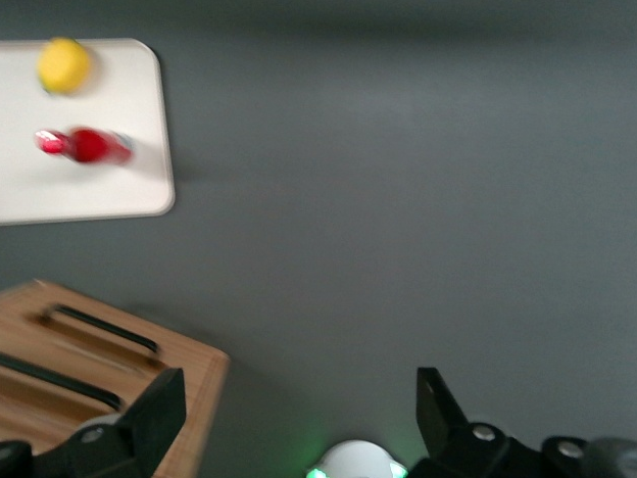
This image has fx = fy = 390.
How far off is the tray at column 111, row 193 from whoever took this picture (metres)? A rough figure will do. 0.62 m
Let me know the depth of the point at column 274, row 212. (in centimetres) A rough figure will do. 65 cm
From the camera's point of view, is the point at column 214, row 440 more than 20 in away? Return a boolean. true
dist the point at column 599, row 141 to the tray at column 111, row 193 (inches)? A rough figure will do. 33 in
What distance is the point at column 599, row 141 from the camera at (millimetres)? 691 mm
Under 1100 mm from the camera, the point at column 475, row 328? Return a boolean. true
